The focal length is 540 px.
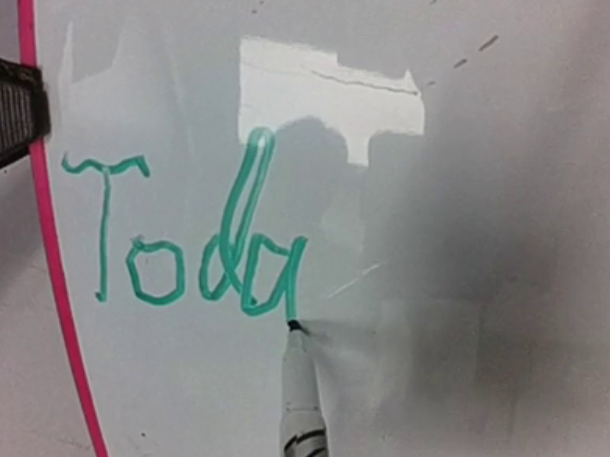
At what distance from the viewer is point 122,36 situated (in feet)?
0.41

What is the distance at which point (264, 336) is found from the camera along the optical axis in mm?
150

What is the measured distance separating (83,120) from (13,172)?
1.281ft

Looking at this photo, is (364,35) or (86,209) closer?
(364,35)

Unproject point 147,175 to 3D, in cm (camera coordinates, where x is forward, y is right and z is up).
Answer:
(13.9, -4.2, 1.4)

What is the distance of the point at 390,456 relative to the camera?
0.16m

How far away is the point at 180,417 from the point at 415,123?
12.2 centimetres

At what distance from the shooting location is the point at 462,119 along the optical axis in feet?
0.38

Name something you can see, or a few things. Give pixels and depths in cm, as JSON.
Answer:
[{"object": "white marker pen", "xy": [303, 421], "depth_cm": 10.5}]

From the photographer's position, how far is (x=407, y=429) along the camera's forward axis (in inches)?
5.96

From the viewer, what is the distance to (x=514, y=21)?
0.10m

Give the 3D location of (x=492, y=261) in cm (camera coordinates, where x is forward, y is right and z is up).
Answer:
(12.6, 4.6, -0.8)

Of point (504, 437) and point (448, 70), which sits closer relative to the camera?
point (448, 70)

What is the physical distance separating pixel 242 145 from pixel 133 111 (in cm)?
3.1

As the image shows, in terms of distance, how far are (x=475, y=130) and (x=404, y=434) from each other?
0.09 m

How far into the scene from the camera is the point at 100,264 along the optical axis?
0.506ft

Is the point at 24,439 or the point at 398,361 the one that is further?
the point at 24,439

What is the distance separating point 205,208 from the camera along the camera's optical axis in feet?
0.46
